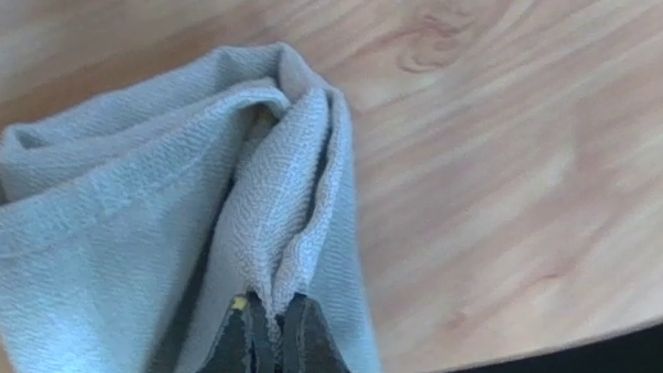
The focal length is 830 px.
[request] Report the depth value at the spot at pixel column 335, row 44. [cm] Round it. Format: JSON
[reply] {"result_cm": 21}
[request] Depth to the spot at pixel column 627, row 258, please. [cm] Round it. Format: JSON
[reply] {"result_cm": 35}
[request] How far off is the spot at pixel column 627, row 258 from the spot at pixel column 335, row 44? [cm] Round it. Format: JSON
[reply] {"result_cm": 20}
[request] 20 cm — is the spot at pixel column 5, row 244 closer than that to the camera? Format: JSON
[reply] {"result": true}
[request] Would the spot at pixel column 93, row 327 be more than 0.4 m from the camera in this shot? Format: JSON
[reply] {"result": false}
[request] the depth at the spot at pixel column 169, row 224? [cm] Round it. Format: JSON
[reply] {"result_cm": 16}
